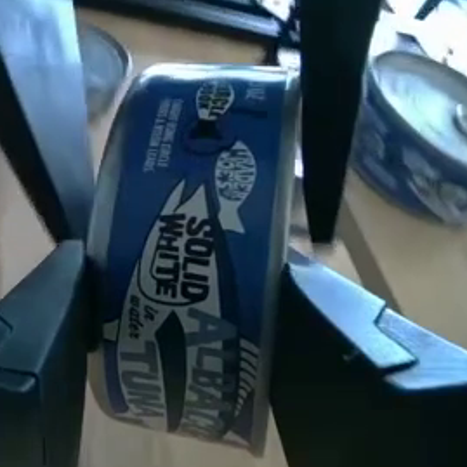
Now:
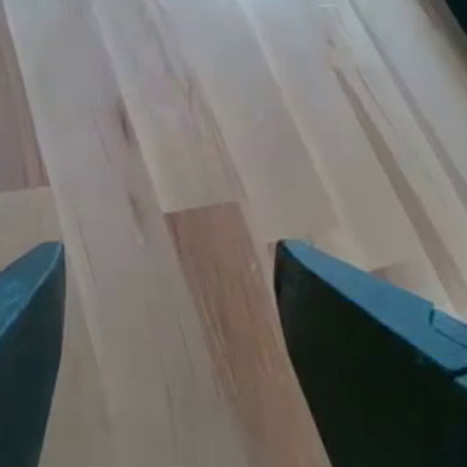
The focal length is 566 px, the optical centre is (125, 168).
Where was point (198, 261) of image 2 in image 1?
out of view
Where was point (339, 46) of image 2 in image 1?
hidden
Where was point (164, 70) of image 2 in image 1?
[143, 454]
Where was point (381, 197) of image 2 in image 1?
out of view
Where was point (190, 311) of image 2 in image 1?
out of view
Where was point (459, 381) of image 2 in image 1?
on the gripper
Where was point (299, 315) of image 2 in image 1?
on the gripper
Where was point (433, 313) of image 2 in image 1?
on the gripper
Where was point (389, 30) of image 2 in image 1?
hidden
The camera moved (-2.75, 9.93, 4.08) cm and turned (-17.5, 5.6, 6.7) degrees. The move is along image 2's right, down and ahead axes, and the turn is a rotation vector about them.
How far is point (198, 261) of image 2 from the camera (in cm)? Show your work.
Match in image 1: out of view, so can't triangulate
Estimated depth ~ 23.0 cm
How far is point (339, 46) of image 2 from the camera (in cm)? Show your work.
Match in image 1: hidden, so can't triangulate
Estimated depth ~ 33.3 cm
